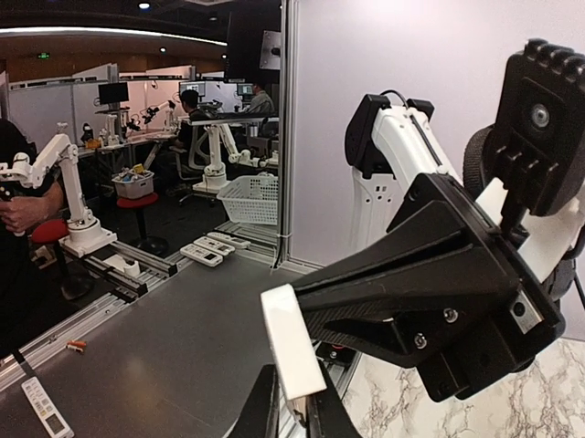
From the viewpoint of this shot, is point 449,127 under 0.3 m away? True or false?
False

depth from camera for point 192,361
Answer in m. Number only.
0.510

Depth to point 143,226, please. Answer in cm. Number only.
237.5

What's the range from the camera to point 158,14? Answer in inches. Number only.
146.3

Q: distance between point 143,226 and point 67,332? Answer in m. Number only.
1.978

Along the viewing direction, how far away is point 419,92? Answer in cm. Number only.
58.7

